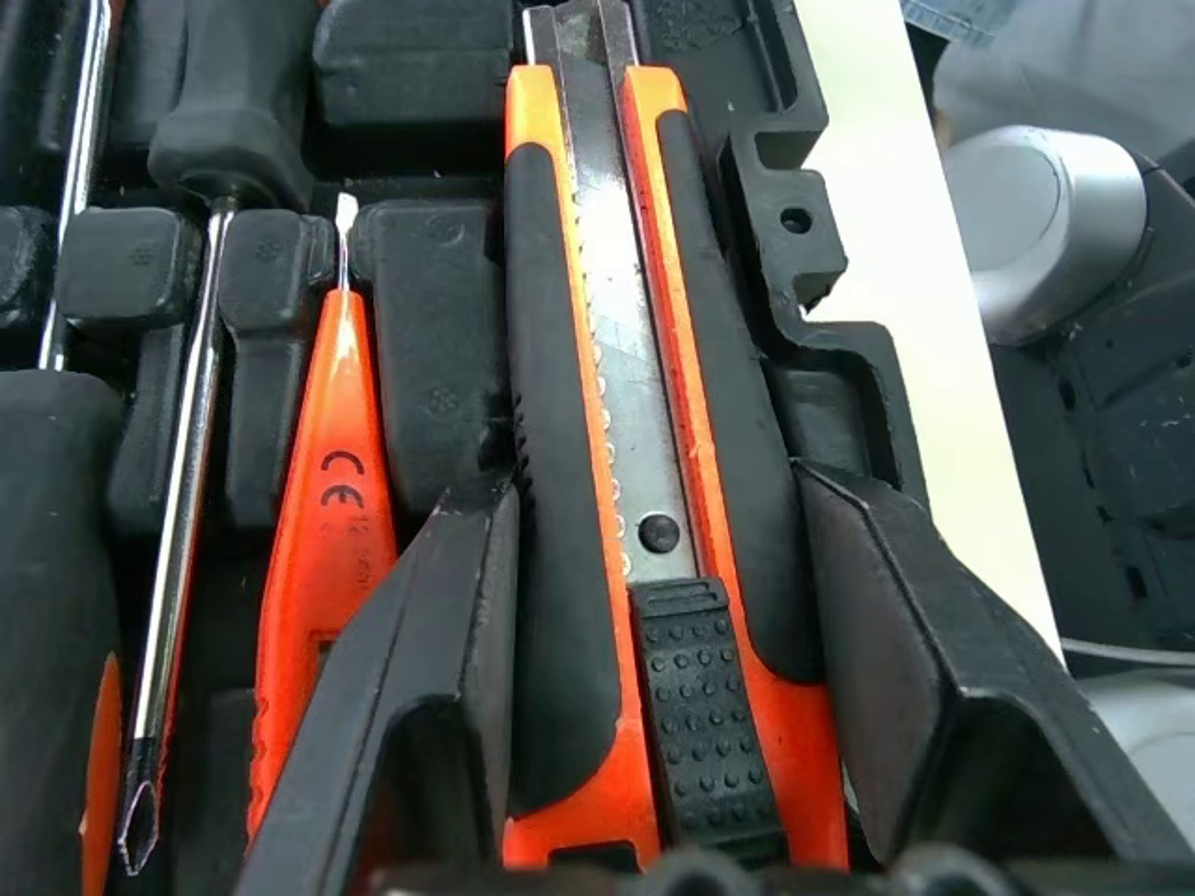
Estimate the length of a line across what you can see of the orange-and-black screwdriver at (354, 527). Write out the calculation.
True size ≈ 1.5 cm
Edges: (281, 513), (395, 535)
Size in pixels = √((395 - 281)² + (535 - 513)²) = 116 px
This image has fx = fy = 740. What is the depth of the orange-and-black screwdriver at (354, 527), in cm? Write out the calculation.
Depth = focal length · true size / size in pixels = 740 · 1.5 / 116 = 9.6 cm
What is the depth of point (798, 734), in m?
0.085
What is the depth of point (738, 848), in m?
0.082
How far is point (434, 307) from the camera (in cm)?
10.8
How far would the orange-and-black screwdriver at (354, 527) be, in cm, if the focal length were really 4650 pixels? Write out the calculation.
Depth = focal length · true size / size in pixels = 4650 · 1.5 / 116 = 60.1 cm
